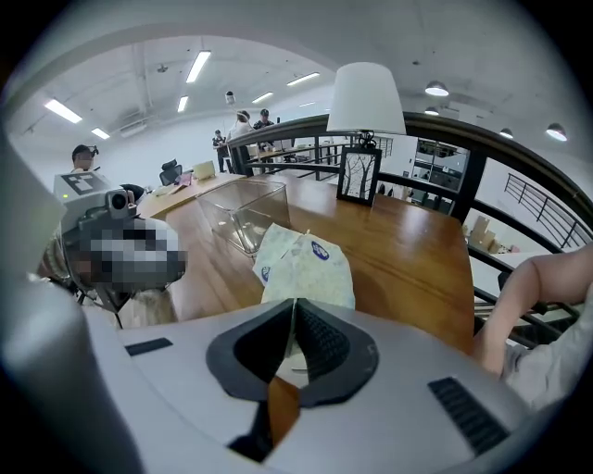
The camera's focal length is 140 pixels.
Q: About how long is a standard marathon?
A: A standard marathon is about 42.2 kilometres, or 26.2 miles, long.
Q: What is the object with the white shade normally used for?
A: It is a lamp, normally used to light up a room or table.
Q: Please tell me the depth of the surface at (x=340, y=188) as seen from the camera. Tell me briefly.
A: Around 38.9 cm.
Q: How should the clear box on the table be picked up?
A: Grip it gently but firmly by its sides and keep it level, since it could crack or slip if squeezed or dropped.
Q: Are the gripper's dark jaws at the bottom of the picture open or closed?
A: The jaws look closed or nearly closed, with their tips meeting.
